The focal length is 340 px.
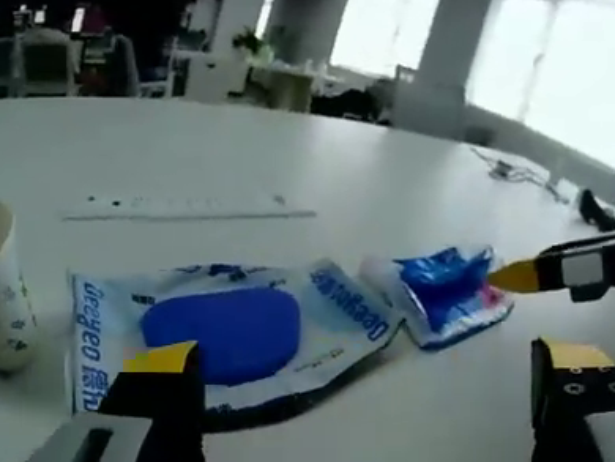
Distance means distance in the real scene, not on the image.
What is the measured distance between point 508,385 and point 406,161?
0.594m

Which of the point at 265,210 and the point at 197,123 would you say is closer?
the point at 265,210

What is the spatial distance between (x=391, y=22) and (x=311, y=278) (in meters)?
3.709

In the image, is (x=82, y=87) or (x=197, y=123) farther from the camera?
(x=82, y=87)

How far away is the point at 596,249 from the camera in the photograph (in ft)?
0.560

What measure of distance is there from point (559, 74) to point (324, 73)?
87.41 inches

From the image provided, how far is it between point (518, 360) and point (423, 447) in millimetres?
131

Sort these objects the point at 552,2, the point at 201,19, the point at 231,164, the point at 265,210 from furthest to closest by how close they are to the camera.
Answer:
the point at 201,19
the point at 552,2
the point at 231,164
the point at 265,210

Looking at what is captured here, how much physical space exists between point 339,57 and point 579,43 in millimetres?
3011

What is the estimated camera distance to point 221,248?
11.75 inches

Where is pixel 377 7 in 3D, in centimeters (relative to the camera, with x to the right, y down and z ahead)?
(73.6, -260.7, 322.3)

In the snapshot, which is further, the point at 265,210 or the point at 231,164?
the point at 231,164

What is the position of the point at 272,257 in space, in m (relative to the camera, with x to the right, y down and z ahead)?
(-0.032, 0.024, 0.303)

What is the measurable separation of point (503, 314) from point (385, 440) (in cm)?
19.1

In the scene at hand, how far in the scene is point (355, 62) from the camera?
11.885 ft

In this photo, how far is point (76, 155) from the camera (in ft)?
1.276

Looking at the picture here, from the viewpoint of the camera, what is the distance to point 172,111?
67.6 cm

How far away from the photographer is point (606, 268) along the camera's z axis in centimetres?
16.5

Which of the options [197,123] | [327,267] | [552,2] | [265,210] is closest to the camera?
[327,267]

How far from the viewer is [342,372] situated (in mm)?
204

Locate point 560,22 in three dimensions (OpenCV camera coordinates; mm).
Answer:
(1719, -1450, 1496)

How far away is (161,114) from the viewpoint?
2.101 ft

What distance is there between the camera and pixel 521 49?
1835 millimetres
